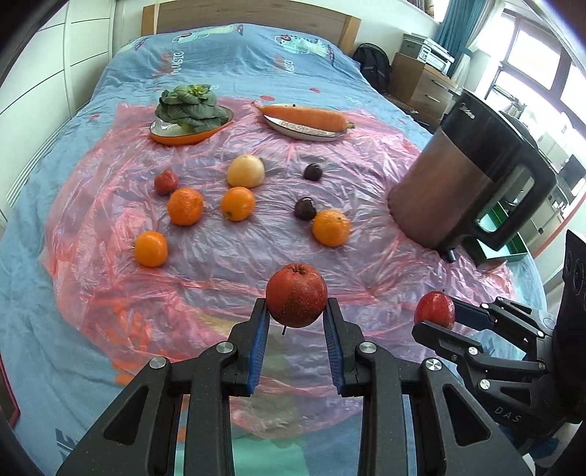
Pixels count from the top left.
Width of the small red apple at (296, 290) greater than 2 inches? No
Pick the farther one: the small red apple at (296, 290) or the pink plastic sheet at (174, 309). The pink plastic sheet
